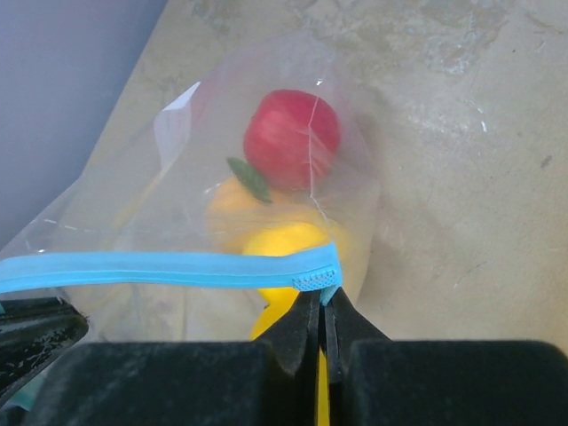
How much is the distance from the point at (409, 54) to the point at (272, 53)?
[A] 4.2 cm [B] 9.6 cm [C] 6.3 cm [D] 14.6 cm
D
The point at (414, 218) — depth?
[A] 53.2 cm [B] 30.6 cm
B
Which object lies further away from the lens, the point at (368, 173) or the point at (526, 269)?
[A] the point at (526, 269) [B] the point at (368, 173)
B
How distant is the point at (526, 269) from the point at (465, 181)?
[A] 13.7 cm [B] 23.7 cm [C] 7.9 cm
C
Please verify whether the lens is less than 70 cm from the point at (515, 85).
[A] Yes [B] No
A
what is distance of the point at (272, 53) to the camera
[A] 40.5 cm [B] 76.4 cm
A
Distance of the point at (409, 54) from the lens?
[A] 33.0 cm [B] 18.9 cm
A
How much distance separates the camera from the point at (465, 181)?
[A] 29.0 cm [B] 15.3 cm
A
